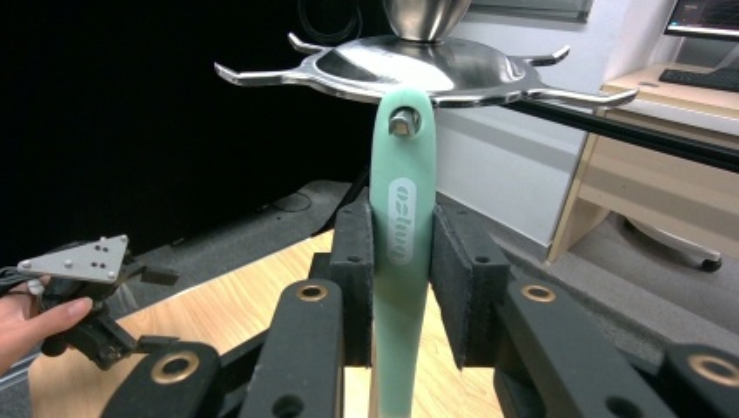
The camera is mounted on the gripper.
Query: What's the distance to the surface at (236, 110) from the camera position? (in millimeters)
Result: about 1450 mm
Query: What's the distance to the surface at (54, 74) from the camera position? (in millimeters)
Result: about 1038 mm
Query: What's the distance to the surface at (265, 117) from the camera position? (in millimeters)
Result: about 1557 mm
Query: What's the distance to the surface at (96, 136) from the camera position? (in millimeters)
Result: about 1173 mm
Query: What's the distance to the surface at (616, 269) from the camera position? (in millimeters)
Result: about 1549 mm
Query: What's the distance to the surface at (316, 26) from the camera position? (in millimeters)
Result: about 1508 mm
